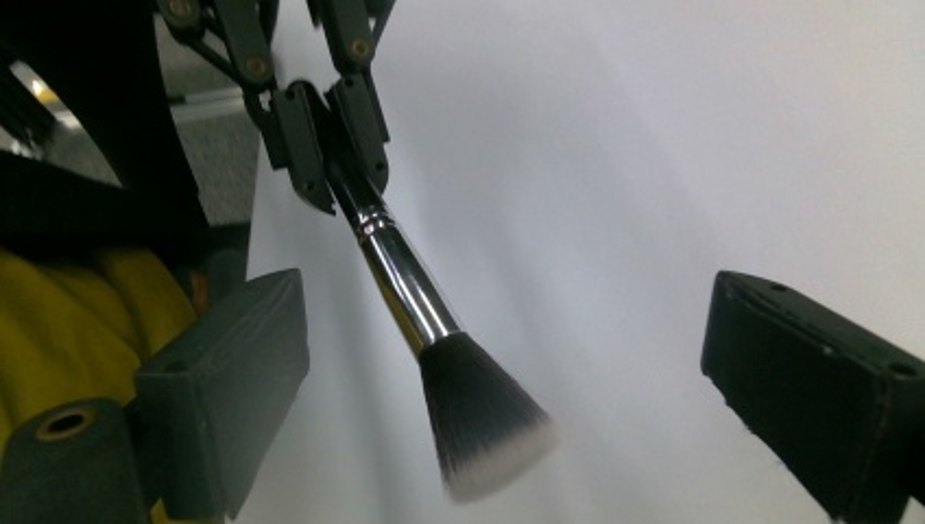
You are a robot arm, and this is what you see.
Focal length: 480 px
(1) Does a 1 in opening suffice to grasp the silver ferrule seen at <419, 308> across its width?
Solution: yes
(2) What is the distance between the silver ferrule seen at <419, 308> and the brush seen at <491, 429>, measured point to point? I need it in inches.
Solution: The distance from the silver ferrule seen at <419, 308> to the brush seen at <491, 429> is 1.3 in.
